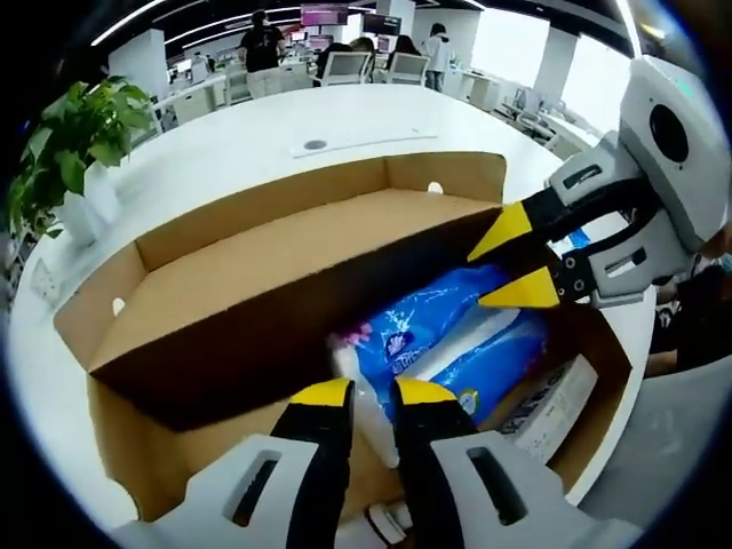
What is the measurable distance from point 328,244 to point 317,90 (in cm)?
83.5

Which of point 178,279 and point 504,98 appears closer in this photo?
point 178,279

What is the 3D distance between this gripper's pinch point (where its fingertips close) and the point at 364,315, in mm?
32

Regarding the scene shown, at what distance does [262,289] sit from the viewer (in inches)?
3.79

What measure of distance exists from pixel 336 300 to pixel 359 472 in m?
0.114

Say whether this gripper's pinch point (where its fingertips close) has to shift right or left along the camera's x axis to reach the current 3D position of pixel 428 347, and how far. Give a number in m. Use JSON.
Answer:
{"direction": "right", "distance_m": 0.032}

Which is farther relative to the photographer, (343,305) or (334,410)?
(343,305)

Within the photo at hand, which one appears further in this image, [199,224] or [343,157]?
[343,157]

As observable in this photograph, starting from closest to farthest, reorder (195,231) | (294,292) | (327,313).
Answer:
(294,292) → (327,313) → (195,231)

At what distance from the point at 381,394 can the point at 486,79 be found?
512.1cm

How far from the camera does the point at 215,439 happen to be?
0.113 metres

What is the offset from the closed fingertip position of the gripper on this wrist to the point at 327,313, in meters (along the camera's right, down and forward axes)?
(-0.022, -0.029, 0.001)

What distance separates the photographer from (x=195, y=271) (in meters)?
0.139

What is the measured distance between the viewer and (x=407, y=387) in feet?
0.300

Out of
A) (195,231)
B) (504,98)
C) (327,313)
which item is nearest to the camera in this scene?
(327,313)

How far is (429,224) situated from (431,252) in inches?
0.67

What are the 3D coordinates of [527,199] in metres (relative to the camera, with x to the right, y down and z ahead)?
(0.085, -0.040, 0.110)

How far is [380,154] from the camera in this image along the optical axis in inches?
13.76

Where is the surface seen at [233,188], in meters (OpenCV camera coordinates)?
(-0.196, -0.118, 0.282)

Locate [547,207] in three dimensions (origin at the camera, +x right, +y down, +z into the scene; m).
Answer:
(0.092, -0.035, 0.102)

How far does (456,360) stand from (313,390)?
80 millimetres

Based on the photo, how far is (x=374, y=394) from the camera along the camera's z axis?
0.382ft

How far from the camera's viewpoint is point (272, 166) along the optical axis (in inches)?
12.43

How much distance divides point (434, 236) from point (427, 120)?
0.508m

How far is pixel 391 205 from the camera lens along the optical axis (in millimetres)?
187

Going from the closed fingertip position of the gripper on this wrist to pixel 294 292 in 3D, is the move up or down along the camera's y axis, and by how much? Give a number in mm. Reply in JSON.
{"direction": "up", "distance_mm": 42}

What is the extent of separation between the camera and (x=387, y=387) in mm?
116
